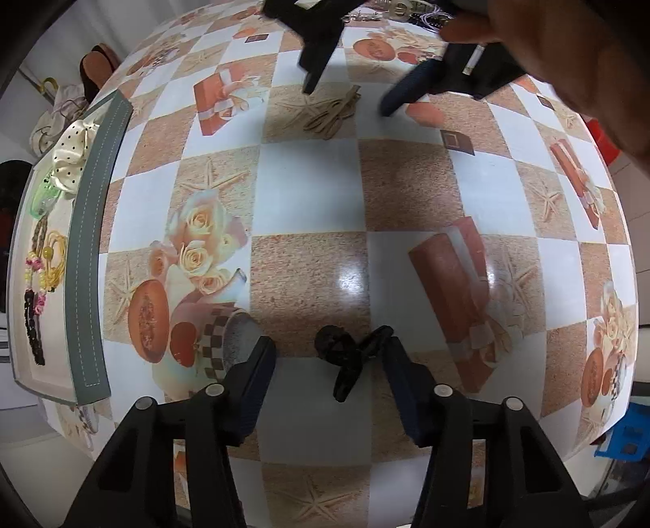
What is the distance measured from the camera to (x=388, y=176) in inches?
5.58

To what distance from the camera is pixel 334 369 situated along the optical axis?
4.90 inches

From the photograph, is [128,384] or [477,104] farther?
[477,104]

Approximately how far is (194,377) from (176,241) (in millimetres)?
85

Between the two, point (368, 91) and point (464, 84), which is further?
point (368, 91)

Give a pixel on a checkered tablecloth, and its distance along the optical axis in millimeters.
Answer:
[308, 191], 141 millimeters

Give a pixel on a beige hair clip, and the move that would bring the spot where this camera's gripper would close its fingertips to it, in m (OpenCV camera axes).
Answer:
(330, 113), offset (0.002, -0.151, 0.021)

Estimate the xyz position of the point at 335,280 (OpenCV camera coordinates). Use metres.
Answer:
(0.004, 0.002, 0.132)

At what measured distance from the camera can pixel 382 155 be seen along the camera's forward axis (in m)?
0.144

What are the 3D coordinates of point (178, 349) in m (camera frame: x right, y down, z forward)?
(-0.090, 0.043, 0.127)

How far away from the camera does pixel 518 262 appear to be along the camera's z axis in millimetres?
131

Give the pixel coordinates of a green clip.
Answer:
(44, 198)

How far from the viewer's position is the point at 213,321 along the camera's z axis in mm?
130

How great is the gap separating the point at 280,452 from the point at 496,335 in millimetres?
145

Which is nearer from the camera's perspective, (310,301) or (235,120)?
(310,301)

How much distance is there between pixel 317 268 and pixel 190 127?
16.0cm

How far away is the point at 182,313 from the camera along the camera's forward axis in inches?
5.15

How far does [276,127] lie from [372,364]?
0.164 metres

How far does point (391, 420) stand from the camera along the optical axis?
11.8cm

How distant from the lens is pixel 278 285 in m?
0.133

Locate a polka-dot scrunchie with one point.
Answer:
(74, 153)
